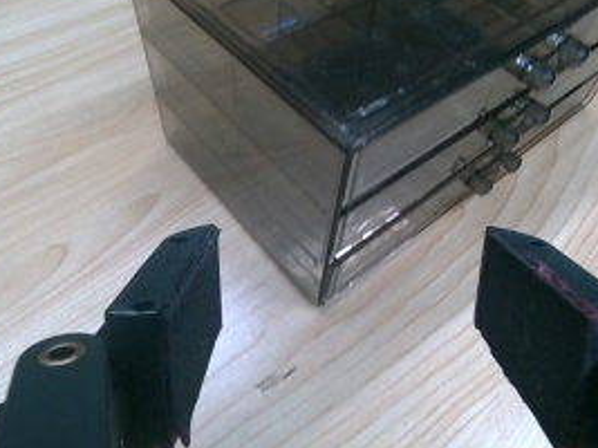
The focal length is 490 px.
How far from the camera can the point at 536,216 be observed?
0.264 metres

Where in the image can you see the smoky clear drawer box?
(354, 90)

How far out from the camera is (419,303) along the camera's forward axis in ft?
0.753

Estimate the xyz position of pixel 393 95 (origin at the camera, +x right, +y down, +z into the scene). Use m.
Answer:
(0.029, -0.040, 0.152)

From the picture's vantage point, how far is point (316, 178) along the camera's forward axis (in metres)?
0.161

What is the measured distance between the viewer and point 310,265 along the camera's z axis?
7.99 inches

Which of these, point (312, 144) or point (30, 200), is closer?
point (312, 144)

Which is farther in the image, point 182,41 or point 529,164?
point 529,164

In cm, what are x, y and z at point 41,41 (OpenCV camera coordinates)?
(-16.4, -11.6, 31.2)

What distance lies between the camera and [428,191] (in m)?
0.217

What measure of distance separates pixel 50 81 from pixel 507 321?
29.5cm

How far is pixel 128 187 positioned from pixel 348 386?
149 millimetres

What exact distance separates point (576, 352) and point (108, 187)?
233 millimetres

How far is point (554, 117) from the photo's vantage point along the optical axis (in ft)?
0.952

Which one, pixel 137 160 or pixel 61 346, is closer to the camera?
pixel 61 346

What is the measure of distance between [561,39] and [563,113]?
0.378 feet

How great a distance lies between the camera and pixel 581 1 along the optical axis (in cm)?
19.8

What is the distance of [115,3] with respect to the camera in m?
0.340
